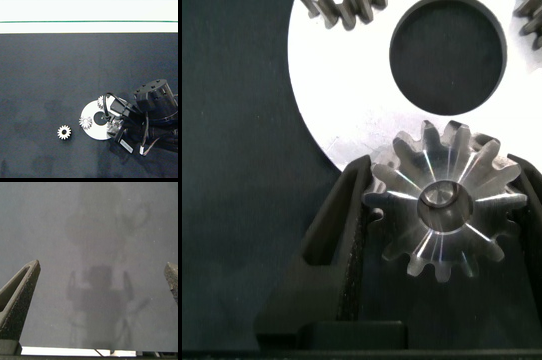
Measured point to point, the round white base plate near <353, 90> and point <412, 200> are 70 mm apart.
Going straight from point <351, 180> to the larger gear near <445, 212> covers 32 mm.
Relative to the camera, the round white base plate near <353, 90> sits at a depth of 144 mm.
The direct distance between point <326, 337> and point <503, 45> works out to 133 mm.
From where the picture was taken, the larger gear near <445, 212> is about 98 mm away.
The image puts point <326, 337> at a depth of 62 mm.
